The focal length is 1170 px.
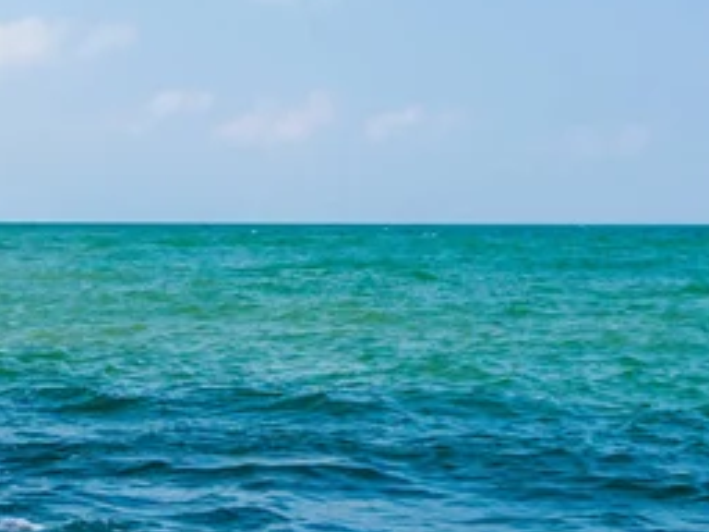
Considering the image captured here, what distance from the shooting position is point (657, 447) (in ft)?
49.4

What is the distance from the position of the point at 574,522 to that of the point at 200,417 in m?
6.78

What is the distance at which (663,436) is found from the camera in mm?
15785

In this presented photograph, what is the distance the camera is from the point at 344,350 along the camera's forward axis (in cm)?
2461

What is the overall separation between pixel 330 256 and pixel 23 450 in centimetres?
6530

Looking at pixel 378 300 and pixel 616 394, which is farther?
pixel 378 300

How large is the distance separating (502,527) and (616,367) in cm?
1163

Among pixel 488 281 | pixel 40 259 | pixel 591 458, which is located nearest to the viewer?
pixel 591 458

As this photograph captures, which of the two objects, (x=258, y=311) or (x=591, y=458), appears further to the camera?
(x=258, y=311)

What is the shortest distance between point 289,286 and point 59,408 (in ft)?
95.0

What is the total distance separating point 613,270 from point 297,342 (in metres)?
37.3

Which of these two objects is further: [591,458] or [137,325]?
[137,325]

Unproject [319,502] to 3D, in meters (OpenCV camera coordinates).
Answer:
(-0.36, 2.48, 12.14)

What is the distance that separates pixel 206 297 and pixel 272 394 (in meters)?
21.0

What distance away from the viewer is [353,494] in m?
12.5

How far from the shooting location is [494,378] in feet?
67.6

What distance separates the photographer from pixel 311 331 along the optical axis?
28.3 m

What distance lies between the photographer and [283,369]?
21634 millimetres

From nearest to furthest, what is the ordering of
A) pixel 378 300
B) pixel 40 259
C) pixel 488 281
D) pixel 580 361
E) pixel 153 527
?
pixel 153 527
pixel 580 361
pixel 378 300
pixel 488 281
pixel 40 259

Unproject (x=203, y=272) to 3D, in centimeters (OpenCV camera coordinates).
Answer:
(-729, 35, 5614)

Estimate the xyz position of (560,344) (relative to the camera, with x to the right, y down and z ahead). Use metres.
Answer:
(4.49, 1.75, 25.94)

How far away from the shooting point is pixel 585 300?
3965cm

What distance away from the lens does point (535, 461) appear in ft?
46.2
